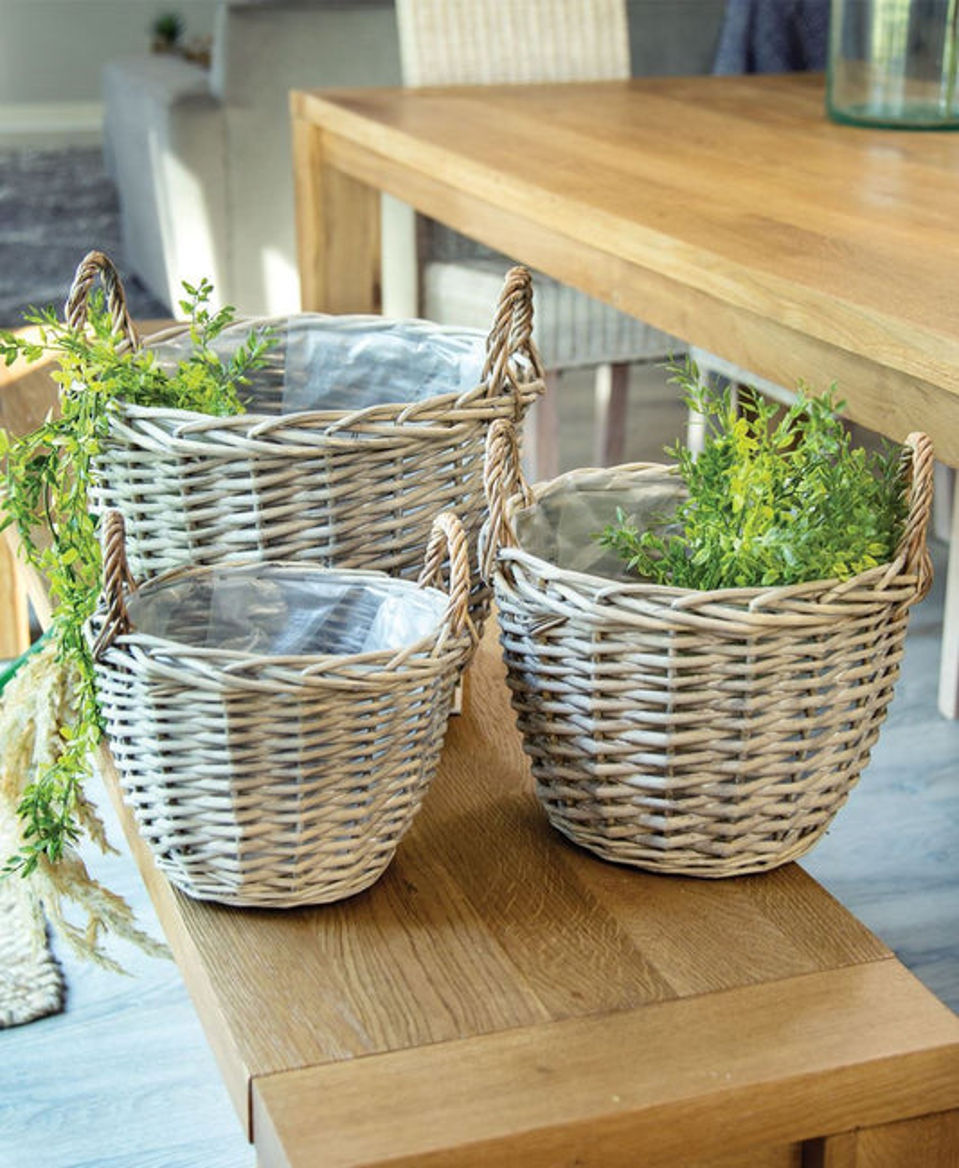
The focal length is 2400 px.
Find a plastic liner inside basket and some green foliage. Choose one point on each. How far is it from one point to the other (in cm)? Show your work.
Plastic liner inside basket: at (349, 360), depth ~ 213.9 cm
Green foliage: at (767, 499), depth ~ 171.1 cm
Difference across the image ~ 34.9 cm
Depth difference = 213.9 - 171.1 = 42.8 cm
Total distance = sqrt(difference across the image**2 + depth difference**2) = sqrt(34.9**2 + 42.8**2) = 55.2 cm
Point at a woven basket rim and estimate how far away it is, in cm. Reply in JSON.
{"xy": [693, 596], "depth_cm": 162.3}
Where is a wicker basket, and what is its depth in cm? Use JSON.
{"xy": [308, 458], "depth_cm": 179.2}
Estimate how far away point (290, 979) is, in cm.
164.8
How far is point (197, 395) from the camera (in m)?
1.897
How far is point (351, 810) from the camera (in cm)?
166.6
